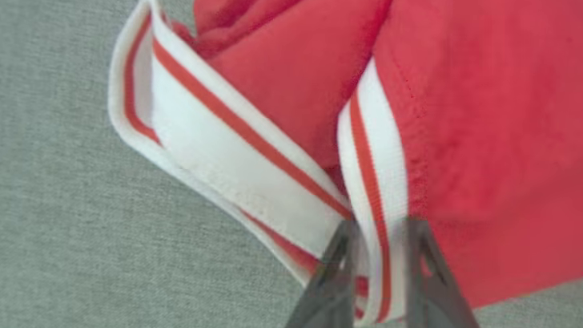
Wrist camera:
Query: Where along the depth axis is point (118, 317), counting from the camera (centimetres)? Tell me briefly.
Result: The estimated depth of point (118, 317) from the camera is 14.6 centimetres.
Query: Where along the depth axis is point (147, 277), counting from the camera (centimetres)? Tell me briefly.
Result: The estimated depth of point (147, 277) from the camera is 14.6 centimetres.
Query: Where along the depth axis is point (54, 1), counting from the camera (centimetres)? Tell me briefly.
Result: The estimated depth of point (54, 1) from the camera is 16.8 centimetres.
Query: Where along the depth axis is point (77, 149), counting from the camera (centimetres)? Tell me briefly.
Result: The estimated depth of point (77, 149) from the camera is 15.6 centimetres.
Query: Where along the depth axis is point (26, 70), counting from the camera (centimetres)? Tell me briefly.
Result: The estimated depth of point (26, 70) from the camera is 16.4 centimetres.
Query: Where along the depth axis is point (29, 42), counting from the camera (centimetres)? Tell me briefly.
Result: The estimated depth of point (29, 42) from the camera is 16.5 centimetres.
